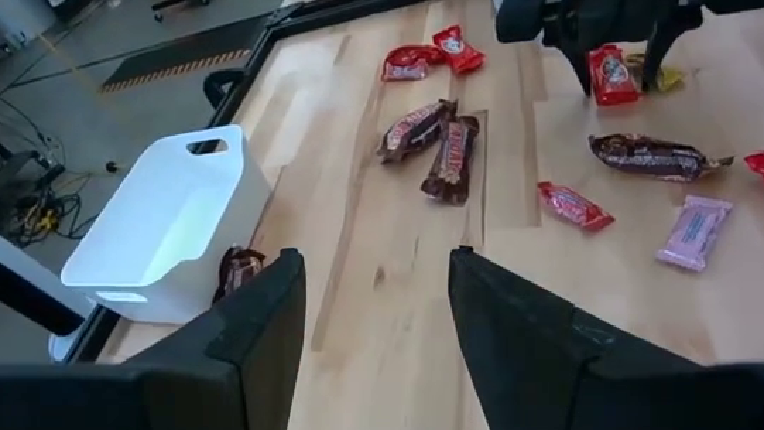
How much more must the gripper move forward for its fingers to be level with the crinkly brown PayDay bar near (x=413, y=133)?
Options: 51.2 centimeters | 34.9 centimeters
34.9 centimeters
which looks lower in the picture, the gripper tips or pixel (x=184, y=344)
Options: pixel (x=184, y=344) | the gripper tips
pixel (x=184, y=344)
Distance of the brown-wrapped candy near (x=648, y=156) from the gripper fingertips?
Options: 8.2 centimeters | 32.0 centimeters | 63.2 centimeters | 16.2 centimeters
32.0 centimeters
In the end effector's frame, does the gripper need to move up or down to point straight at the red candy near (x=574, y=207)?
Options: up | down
down
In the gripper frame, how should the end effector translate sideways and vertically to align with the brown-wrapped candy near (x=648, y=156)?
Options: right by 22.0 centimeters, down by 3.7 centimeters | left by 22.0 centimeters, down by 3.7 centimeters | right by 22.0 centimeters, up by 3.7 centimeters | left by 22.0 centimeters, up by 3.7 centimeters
right by 22.0 centimeters, down by 3.7 centimeters
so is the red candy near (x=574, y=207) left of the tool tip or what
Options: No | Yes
No
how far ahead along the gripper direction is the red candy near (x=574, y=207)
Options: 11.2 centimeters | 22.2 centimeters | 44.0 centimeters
22.2 centimeters
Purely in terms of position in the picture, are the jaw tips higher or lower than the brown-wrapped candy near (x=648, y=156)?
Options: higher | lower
lower
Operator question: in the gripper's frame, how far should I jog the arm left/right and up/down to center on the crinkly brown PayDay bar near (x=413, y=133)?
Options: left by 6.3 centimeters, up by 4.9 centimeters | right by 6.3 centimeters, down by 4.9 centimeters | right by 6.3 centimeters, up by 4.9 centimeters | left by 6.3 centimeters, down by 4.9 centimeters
right by 6.3 centimeters, down by 4.9 centimeters
